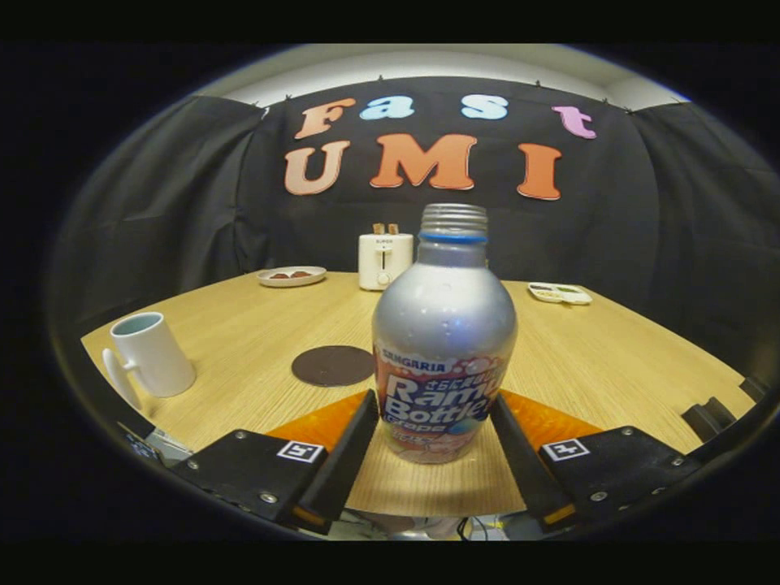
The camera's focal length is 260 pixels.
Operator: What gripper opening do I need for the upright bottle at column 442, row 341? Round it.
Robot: roughly 6 cm
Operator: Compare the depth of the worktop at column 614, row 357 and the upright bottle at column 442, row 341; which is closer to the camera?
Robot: the upright bottle
